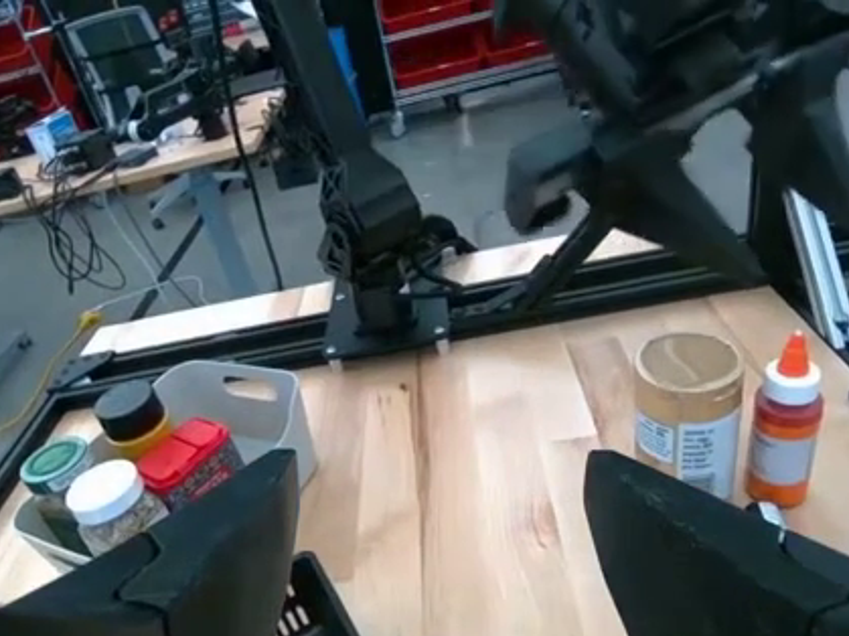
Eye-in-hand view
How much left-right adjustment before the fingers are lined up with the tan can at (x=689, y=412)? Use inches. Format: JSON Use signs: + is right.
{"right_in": 6.2}
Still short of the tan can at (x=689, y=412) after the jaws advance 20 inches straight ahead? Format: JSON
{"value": false}
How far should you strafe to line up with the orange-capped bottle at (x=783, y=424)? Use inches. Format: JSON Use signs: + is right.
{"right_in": 8.6}
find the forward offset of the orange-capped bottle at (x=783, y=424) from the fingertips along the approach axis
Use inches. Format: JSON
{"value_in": 9.7}
